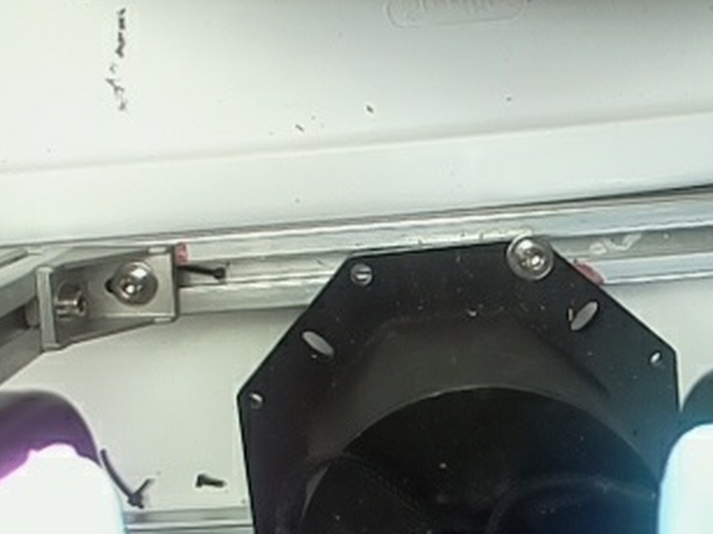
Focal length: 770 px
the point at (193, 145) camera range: 286 mm
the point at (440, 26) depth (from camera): 270 mm
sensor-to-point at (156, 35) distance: 279 mm
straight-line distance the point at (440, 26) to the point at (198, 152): 101 mm
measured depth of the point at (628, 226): 278 mm
